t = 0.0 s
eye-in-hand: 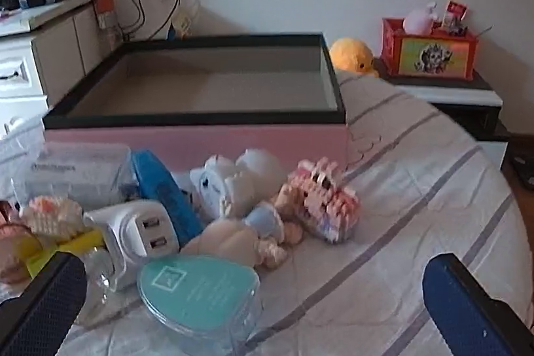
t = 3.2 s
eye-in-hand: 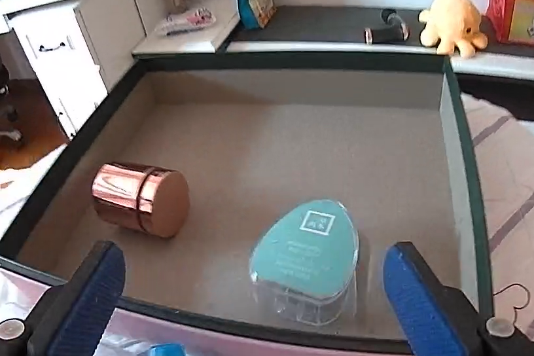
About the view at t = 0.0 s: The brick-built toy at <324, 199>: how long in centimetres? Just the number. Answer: 6.2
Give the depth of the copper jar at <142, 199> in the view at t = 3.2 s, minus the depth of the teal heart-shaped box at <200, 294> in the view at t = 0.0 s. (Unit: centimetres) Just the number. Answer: 4.0
